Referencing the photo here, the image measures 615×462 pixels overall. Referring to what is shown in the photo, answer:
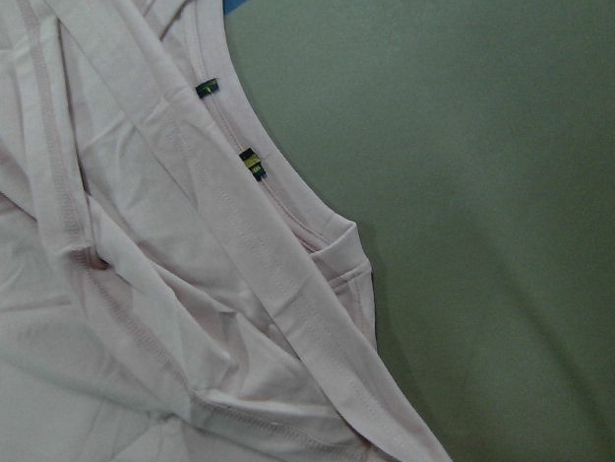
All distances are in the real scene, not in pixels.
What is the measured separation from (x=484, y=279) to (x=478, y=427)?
0.230 feet

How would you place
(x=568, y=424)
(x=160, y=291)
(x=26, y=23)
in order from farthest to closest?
(x=26, y=23) > (x=160, y=291) > (x=568, y=424)

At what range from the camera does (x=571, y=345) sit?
0.689ft

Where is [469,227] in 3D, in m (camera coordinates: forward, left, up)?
(0.221, -0.079, 0.002)

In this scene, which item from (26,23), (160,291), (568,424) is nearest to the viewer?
(568,424)

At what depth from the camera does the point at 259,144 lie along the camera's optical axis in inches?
9.56

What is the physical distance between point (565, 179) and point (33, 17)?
0.312 meters

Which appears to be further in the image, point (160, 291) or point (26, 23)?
point (26, 23)

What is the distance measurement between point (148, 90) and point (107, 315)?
128 mm

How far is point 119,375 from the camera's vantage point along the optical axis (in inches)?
9.88

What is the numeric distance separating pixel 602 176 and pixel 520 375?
100mm

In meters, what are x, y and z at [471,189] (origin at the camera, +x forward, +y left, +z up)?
(0.221, -0.080, 0.020)

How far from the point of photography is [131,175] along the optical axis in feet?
0.841

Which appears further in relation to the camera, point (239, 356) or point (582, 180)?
point (239, 356)

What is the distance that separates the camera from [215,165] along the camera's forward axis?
9.62 inches

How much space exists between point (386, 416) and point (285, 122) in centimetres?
15.5

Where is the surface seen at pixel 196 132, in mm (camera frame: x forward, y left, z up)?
(248, 61, 54)

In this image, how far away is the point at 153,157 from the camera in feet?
0.834

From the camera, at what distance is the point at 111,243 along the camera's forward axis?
0.255 m

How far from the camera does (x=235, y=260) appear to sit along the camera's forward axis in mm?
241

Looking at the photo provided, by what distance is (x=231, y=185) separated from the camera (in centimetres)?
24.1

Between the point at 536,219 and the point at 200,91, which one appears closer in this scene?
the point at 536,219

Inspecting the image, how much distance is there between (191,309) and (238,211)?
5.9 cm
